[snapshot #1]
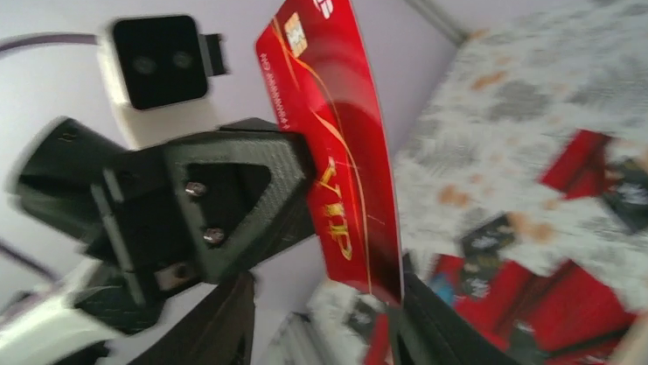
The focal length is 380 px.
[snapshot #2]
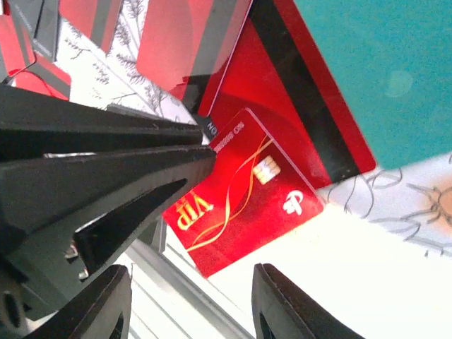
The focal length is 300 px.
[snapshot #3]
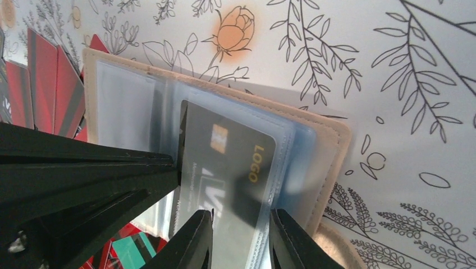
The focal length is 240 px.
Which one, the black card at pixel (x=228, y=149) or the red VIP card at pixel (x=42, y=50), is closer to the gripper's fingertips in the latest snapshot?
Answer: the black card
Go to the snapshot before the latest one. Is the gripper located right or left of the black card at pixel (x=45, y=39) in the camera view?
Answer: right
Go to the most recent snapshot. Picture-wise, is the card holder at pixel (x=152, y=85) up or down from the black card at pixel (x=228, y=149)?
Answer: up
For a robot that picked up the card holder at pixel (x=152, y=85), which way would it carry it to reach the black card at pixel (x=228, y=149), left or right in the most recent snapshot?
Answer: right
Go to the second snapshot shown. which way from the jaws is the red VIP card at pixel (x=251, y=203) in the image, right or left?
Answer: right
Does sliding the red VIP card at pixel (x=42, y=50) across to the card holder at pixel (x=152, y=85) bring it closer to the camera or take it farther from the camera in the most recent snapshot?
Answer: closer
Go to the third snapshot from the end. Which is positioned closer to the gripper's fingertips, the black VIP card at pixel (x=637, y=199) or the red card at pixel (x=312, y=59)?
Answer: the red card
